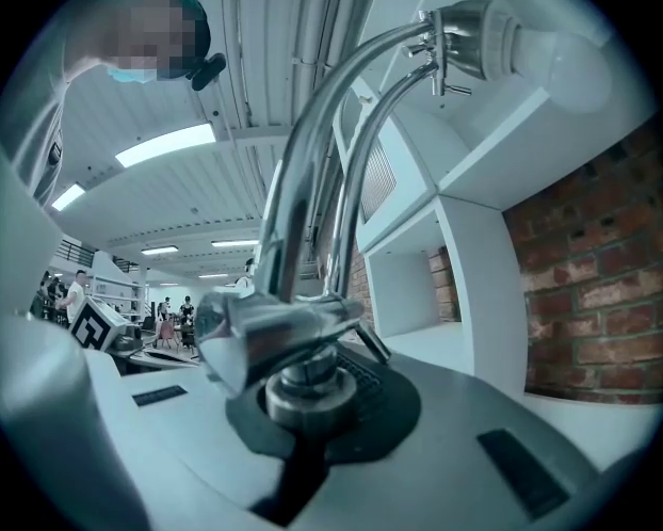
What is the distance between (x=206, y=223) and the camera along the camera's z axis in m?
2.784

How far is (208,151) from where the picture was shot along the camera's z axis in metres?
1.298

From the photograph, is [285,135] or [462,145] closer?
[462,145]

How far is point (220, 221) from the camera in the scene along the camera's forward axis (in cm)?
284.0

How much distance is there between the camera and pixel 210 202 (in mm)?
2224

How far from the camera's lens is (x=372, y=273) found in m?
0.435

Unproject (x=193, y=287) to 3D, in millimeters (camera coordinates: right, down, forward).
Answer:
(-3859, 621, 3672)

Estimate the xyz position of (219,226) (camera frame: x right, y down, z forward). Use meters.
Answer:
(-2.282, -0.789, 2.832)

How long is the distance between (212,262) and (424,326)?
470.2cm

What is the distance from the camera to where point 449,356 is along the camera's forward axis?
0.671ft

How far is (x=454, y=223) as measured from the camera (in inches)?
7.46

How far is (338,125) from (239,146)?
1.381 metres

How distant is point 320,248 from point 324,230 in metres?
0.535

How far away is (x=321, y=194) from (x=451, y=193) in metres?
2.157

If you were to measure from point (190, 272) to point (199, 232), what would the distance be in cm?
191.4

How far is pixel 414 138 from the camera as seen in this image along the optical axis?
22.4cm

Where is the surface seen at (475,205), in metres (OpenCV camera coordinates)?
(0.251, -0.104, 0.215)

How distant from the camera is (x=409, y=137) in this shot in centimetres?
22.3

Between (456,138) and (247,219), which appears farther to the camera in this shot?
(247,219)

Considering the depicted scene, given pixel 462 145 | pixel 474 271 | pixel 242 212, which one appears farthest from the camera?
pixel 242 212

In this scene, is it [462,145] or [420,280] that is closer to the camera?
[462,145]

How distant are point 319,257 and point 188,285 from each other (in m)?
3.941

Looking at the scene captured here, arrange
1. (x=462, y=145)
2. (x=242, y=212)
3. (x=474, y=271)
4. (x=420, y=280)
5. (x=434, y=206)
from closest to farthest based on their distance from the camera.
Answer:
(x=474, y=271)
(x=434, y=206)
(x=462, y=145)
(x=420, y=280)
(x=242, y=212)
